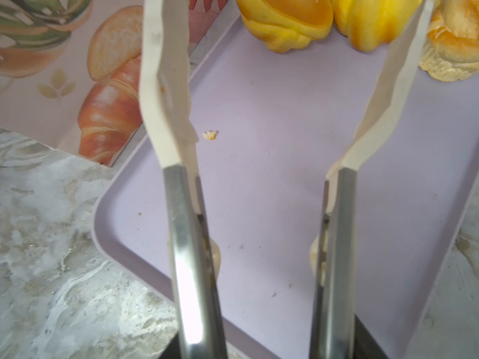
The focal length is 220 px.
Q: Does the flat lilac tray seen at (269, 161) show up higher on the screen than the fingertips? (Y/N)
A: Y
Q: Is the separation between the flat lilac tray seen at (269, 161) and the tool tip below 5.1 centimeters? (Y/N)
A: N
